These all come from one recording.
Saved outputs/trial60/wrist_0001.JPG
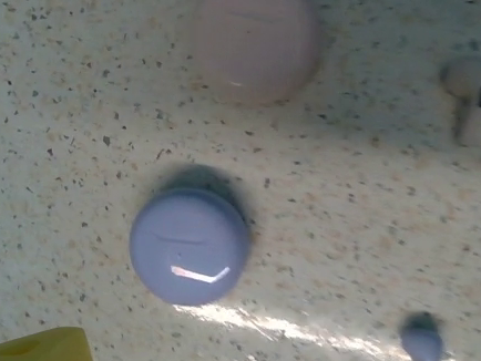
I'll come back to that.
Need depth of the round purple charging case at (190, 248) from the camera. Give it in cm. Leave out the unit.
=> 17.1
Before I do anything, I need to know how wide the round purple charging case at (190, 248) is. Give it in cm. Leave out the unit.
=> 4.8
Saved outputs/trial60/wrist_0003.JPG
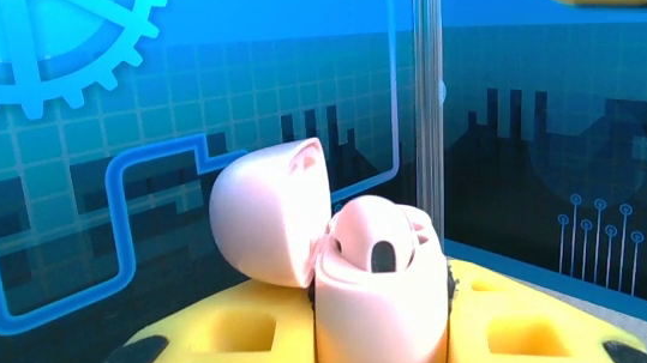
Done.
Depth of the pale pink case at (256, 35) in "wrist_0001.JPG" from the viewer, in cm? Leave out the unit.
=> 15.5
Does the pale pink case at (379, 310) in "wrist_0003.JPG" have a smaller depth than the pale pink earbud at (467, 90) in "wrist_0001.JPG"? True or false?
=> true
